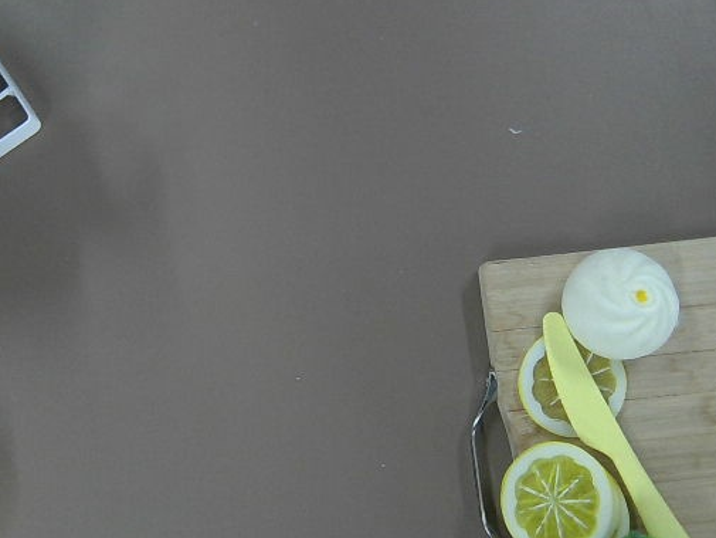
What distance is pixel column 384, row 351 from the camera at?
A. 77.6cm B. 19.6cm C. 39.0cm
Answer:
C
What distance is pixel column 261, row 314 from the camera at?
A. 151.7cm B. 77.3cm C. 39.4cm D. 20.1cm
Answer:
C
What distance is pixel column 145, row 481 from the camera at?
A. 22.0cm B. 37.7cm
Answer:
B
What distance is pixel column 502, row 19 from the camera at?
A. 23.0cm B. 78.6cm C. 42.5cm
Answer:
C
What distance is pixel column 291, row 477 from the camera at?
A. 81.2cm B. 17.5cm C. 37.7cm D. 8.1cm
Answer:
C
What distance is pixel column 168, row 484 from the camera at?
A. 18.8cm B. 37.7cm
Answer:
B
